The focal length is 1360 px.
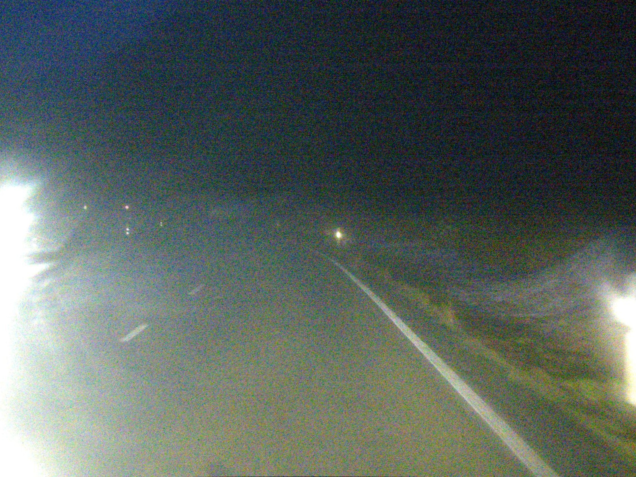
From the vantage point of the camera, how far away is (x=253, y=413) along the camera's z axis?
1091cm

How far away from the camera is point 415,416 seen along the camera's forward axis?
34.6ft

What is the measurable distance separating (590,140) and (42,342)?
21341 millimetres

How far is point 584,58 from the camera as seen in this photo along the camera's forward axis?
31.6 m

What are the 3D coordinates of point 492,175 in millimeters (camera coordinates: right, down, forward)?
(6846, -2438, 53613)

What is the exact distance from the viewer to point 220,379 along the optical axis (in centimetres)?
1301

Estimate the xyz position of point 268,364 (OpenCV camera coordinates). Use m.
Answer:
(-0.51, 1.29, 14.07)

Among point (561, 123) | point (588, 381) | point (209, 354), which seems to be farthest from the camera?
point (561, 123)

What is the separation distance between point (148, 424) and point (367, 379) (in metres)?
3.06

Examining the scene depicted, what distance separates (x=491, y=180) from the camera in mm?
52972

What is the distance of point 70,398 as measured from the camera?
11642 mm

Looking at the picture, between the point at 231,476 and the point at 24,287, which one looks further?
the point at 24,287

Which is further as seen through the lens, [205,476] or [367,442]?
[367,442]

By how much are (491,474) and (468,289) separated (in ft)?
64.1

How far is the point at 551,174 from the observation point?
41.3 m

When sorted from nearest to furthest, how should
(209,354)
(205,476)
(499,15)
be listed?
(205,476)
(209,354)
(499,15)

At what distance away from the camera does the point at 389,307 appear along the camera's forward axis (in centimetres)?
2310

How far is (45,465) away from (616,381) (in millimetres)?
5828

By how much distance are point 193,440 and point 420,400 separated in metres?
2.72

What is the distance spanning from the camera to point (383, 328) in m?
19.3

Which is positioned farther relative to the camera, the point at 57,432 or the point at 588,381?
the point at 588,381

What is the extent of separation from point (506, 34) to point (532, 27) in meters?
5.31

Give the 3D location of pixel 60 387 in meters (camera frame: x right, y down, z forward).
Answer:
(-2.35, 1.35, 12.41)
